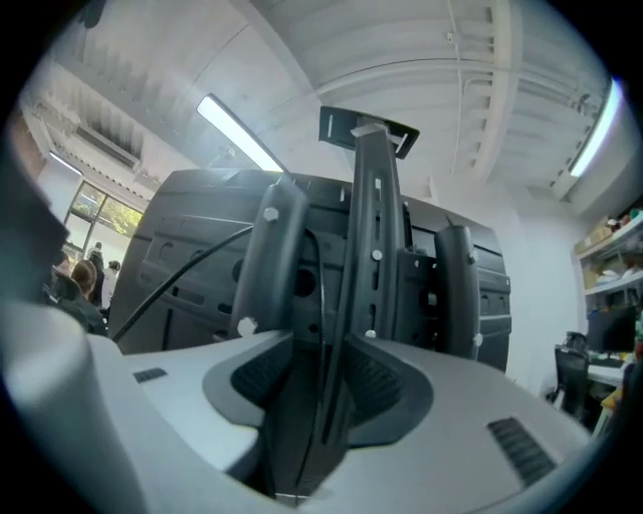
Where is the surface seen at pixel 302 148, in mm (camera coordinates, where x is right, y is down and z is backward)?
(-206, -1211, -1511)

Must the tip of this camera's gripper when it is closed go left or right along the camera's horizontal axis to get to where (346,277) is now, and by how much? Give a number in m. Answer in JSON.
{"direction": "right", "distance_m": 0.035}

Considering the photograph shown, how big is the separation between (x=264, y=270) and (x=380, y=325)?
0.136 m

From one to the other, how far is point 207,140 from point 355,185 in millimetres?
2100

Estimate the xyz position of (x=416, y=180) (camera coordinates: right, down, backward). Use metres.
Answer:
(1.257, -0.981, -1.691)

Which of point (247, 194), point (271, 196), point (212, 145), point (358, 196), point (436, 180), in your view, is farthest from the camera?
point (436, 180)

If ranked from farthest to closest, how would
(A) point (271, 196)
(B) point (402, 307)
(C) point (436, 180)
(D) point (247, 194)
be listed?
(C) point (436, 180) > (D) point (247, 194) > (B) point (402, 307) > (A) point (271, 196)

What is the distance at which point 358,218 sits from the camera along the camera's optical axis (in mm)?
190

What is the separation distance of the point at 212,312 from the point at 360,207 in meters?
0.225

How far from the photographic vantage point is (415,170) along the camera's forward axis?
1.555 meters

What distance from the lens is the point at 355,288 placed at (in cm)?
16.5

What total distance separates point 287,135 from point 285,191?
176.4 cm

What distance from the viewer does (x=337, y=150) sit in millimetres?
1476

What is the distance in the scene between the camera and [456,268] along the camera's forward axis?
0.146 metres

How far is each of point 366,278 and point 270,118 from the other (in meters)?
1.826

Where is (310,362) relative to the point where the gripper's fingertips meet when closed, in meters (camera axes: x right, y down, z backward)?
(-0.004, 0.065, -0.037)

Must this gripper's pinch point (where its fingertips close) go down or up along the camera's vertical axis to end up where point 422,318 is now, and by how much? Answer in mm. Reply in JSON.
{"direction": "down", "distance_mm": 31}

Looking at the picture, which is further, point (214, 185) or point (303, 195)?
point (214, 185)

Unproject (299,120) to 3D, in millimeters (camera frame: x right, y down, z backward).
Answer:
(-209, -1321, -1205)

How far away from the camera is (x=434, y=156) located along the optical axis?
1.300m

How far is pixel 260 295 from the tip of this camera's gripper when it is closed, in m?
0.047

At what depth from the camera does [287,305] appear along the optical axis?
121 mm

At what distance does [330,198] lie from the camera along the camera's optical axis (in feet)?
1.066

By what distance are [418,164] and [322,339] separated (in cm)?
210.7

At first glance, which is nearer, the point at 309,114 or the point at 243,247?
the point at 243,247

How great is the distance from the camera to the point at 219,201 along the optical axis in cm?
29.8

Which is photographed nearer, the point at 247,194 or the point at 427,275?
the point at 427,275
